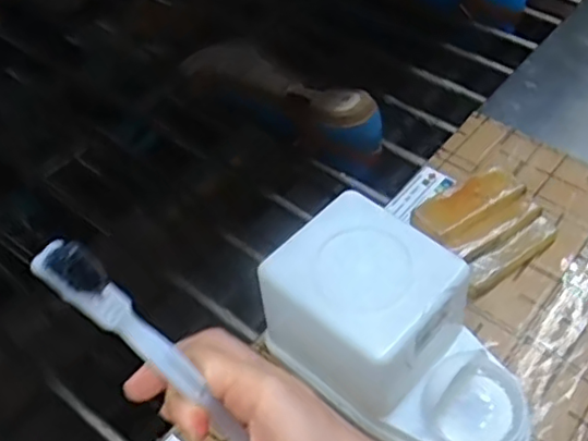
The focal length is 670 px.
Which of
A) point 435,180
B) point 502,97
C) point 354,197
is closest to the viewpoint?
point 354,197

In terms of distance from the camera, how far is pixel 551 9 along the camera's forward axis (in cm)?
89.0

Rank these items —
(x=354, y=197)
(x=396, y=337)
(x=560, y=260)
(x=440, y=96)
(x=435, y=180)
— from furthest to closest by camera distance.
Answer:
(x=440, y=96)
(x=435, y=180)
(x=560, y=260)
(x=354, y=197)
(x=396, y=337)

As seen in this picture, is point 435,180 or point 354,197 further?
point 435,180

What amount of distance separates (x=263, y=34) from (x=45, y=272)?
3.269 ft

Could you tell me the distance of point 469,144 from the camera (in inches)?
24.86

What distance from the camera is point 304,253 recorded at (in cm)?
43.4

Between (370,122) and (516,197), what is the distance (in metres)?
0.18

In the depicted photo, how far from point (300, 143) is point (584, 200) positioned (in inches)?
11.78

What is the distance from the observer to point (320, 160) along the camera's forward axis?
2.365 ft

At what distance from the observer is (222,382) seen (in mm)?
292

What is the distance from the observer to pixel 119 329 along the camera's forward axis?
0.872ft

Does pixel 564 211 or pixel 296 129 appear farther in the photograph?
pixel 296 129

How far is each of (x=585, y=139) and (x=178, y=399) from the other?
1.718 ft

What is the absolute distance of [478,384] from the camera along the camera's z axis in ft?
1.50

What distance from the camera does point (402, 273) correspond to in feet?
1.40

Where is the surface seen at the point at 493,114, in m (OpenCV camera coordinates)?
(0.204, -0.108, 0.666)

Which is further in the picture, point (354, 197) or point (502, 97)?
point (502, 97)

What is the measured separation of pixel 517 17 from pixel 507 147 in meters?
0.28

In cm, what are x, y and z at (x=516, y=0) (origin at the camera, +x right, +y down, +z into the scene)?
(28.7, -28.4, 83.1)

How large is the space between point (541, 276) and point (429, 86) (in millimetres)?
338

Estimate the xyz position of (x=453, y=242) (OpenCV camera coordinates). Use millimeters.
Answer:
(128, 18, 533)

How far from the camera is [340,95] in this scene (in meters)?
0.68
